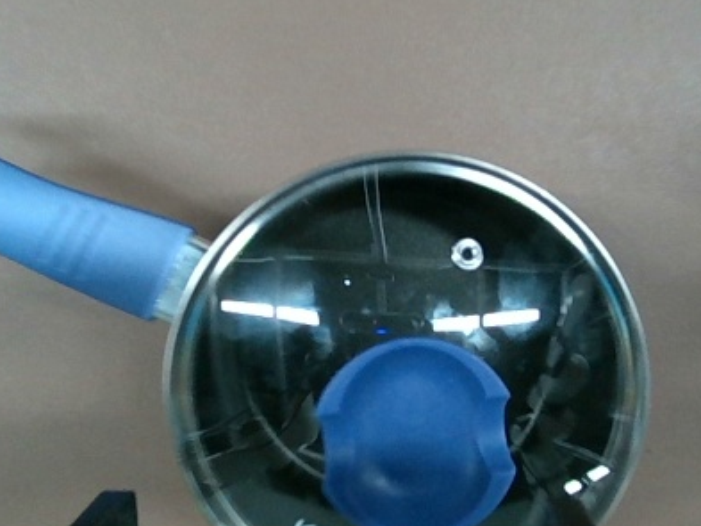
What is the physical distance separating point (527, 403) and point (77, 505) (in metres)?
0.228

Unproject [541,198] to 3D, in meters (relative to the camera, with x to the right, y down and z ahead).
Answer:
(0.063, -0.021, 0.227)

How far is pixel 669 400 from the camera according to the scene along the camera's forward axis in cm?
32.3

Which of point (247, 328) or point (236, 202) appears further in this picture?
point (236, 202)

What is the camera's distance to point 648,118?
0.313 m

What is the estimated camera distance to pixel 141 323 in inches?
13.00

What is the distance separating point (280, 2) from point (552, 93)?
0.427 feet

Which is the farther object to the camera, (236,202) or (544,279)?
(236,202)

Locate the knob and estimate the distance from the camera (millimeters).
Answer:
(405, 443), 199 millimeters

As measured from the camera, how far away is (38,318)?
33.2 centimetres

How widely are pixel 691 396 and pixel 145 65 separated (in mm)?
300

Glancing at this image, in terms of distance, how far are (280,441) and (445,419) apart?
0.072m

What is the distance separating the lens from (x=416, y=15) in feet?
1.030

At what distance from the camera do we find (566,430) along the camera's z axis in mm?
239

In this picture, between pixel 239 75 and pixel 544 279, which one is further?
pixel 239 75

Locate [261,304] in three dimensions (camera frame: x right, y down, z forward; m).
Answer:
(-0.030, 0.014, 0.240)

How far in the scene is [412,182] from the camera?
0.756 feet

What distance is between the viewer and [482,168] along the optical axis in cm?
22.8
